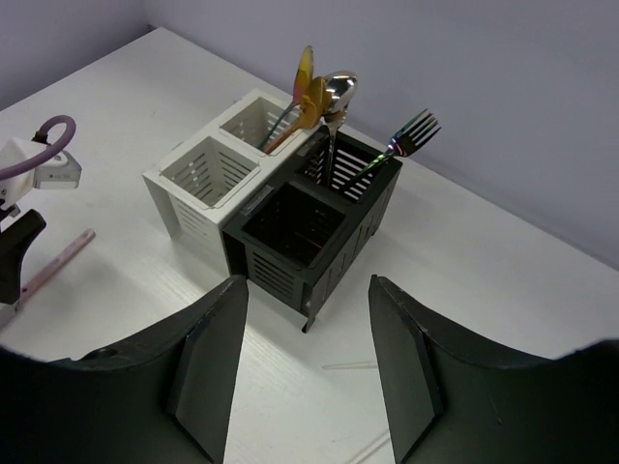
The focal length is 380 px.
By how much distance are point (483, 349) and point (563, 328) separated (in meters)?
0.497

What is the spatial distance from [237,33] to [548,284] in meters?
0.644

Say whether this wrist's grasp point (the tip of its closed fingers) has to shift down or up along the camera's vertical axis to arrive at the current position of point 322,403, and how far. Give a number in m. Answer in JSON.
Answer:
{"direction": "down", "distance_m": 0.164}

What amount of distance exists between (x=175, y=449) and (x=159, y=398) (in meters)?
0.017

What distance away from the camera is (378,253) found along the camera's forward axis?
0.513 m

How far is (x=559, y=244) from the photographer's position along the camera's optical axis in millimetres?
539

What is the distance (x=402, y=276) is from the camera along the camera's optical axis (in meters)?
0.496

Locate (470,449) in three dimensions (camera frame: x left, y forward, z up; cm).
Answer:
(-2.7, 6.1, -3.6)

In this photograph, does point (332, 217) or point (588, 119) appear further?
point (588, 119)

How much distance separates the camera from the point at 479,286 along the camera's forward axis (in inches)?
19.45

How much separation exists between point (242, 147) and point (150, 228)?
187 mm

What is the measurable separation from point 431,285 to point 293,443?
0.251m

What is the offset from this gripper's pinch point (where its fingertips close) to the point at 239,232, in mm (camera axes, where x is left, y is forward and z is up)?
(64, 216, 19)

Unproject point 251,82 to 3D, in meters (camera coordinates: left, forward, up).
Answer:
(0.100, 0.699, 0.272)

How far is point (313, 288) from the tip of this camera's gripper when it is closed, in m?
0.200

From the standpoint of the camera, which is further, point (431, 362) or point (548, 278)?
point (548, 278)

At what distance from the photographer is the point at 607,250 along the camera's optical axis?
0.530 meters

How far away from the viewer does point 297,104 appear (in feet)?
1.487

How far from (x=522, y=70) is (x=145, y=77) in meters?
0.607

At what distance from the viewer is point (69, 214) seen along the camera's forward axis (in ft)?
1.697

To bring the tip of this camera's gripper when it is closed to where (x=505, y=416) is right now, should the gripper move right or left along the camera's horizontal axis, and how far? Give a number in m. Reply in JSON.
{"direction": "right", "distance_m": 0.027}

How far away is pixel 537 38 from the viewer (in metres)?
0.415

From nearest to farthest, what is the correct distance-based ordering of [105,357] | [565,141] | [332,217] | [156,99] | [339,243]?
[105,357] → [339,243] → [332,217] → [565,141] → [156,99]

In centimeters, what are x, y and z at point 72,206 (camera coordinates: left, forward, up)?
(32.5, 52.5, 3.3)

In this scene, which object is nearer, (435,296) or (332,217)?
(332,217)

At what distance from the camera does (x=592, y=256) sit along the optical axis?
0.544 metres

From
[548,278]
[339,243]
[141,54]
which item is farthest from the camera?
[141,54]
